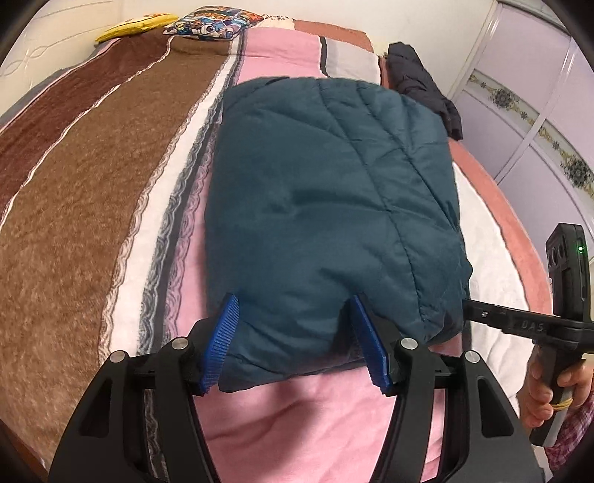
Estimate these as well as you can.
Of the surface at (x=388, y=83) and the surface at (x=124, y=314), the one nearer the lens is the surface at (x=124, y=314).
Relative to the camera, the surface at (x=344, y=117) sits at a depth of sixteen centimetres.
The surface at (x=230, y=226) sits fourteen centimetres from the camera.
